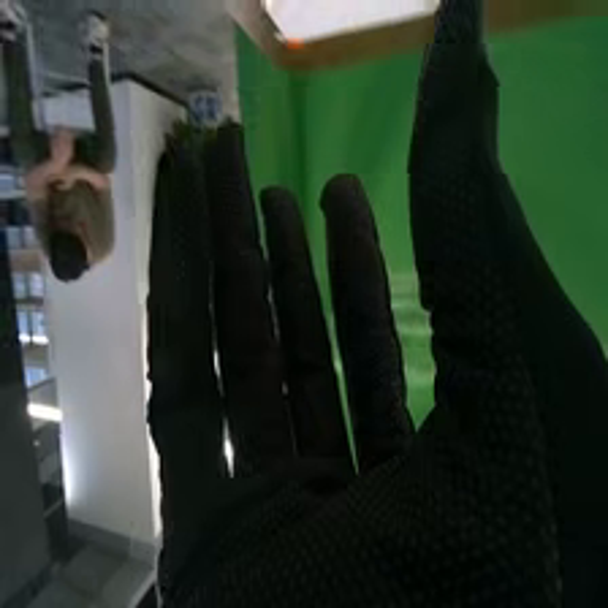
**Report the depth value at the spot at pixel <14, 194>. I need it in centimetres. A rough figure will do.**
350 cm

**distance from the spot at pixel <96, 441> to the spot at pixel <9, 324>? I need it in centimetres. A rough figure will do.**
297 cm

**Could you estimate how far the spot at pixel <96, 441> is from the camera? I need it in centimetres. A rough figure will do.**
295 cm

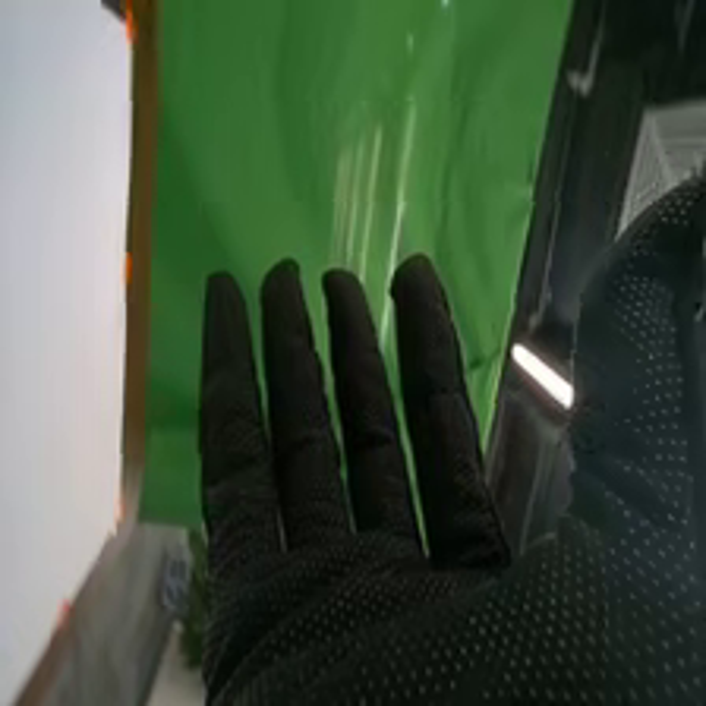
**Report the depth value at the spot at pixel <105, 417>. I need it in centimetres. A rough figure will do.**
39 cm

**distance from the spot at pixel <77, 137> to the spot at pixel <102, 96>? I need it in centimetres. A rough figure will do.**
5 cm

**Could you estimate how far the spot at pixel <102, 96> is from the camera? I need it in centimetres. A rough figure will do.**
33 cm

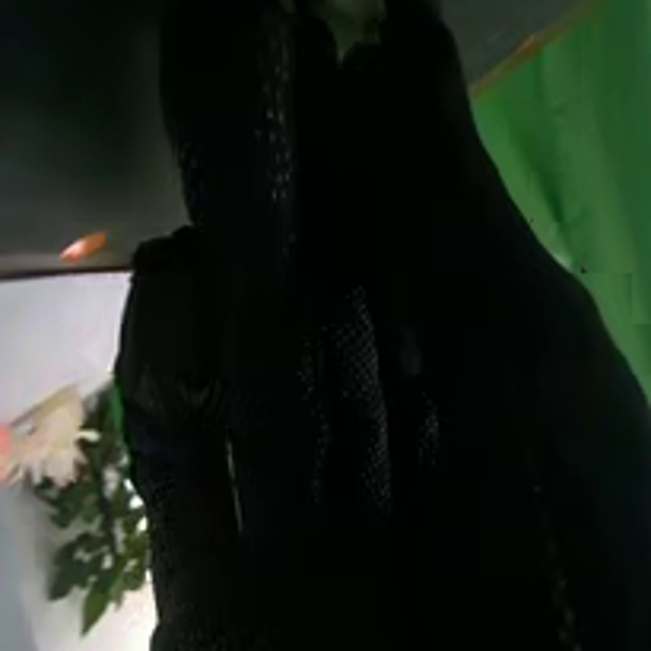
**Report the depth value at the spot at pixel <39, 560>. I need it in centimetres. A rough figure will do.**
259 cm

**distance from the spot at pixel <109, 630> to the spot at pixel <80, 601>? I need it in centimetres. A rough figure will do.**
24 cm

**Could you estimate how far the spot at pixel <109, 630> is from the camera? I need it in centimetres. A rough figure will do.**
279 cm

